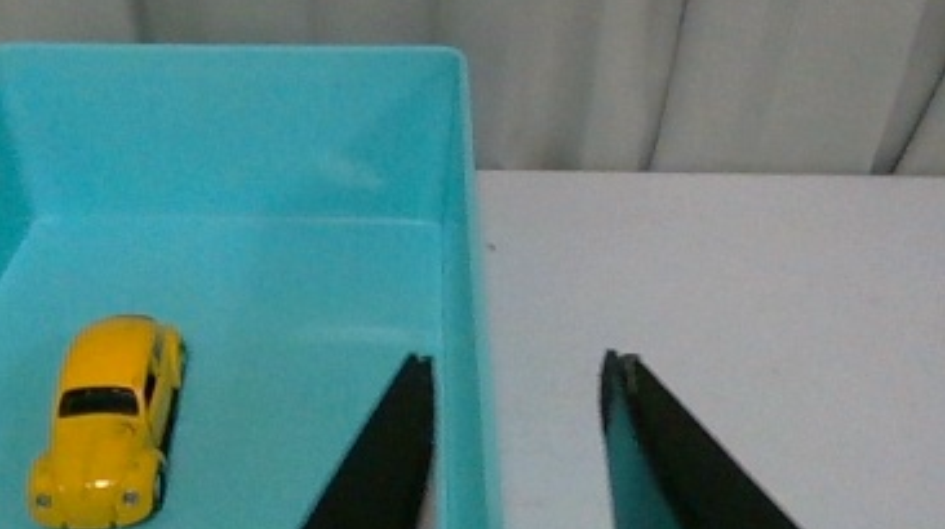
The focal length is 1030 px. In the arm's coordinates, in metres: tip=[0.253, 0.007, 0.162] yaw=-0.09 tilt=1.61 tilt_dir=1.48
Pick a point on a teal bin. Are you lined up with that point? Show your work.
Teal bin: at (476, 365)
Where the gripper would land if lowered vertically: below the image
Error right in the image ≈ 0.016 m
Error up in the image ≈ 0.174 m
Image right, in the arm's axes = (cos(yaw), sin(yaw)) = (cos(-0.09), sin(-0.09)) = (0.996, -0.090)
Image up, in the arm's axes = (-sin(yaw), cos(yaw)) = (0.090, 0.996)
Move = error right × image right + error up × image up = 0.016 × (0.996, -0.090) + 0.174 × (0.090, 0.996) = (0.032, 0.172) m
New position = tip + move = (0.253, 0.007) + (0.032, 0.172) = (0.285, 0.179) m
Length of the move = √(0.032² + 0.172²) = 0.175 m
Lined up (within 0.02 m)? 0.175 ≥ 0.02, so no
